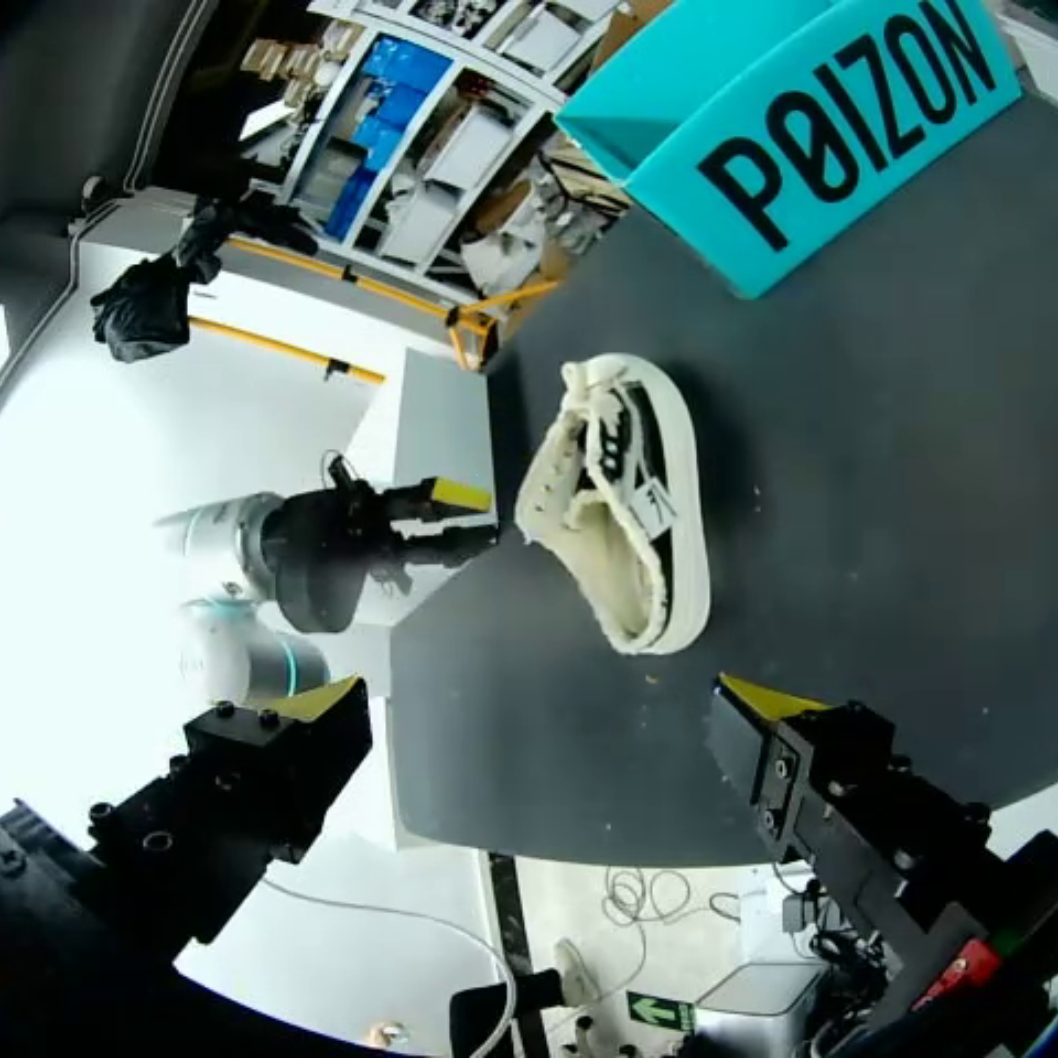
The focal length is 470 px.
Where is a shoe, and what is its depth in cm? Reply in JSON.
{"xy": [611, 494], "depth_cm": 29.6}
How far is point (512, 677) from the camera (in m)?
0.483
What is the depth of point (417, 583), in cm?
65.1
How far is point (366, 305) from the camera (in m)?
2.011
